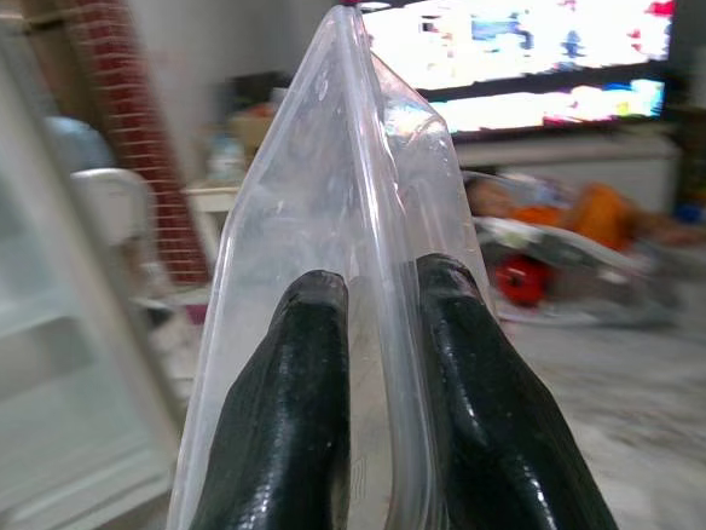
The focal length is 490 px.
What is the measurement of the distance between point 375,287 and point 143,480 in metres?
0.811

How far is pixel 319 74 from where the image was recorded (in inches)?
6.09

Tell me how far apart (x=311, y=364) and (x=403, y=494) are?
0.078 feet

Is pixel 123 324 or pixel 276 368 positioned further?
pixel 123 324

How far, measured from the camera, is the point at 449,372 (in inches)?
2.61

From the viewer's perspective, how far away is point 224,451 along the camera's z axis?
62 millimetres

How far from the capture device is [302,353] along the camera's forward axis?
0.066 m

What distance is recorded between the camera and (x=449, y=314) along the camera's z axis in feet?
0.243

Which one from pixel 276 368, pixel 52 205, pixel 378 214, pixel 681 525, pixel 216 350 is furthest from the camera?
pixel 681 525

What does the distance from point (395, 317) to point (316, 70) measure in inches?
4.13

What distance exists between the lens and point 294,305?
7.5cm

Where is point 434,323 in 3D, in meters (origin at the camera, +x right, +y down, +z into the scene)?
(0.012, 0.009, 0.074)

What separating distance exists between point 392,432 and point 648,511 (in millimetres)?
1044

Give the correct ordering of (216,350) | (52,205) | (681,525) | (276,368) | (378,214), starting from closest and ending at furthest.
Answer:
(276,368)
(378,214)
(216,350)
(52,205)
(681,525)

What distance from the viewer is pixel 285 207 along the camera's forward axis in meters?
0.172

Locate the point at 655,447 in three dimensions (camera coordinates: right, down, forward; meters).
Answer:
(0.593, 0.356, 0.981)

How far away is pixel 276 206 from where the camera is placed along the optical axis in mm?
175

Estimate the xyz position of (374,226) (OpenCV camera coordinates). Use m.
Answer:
(0.004, -0.007, 0.096)

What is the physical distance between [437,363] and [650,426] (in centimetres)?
116.3

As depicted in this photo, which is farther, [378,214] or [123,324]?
[123,324]

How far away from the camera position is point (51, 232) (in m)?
0.604

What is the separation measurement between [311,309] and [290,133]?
0.363 ft
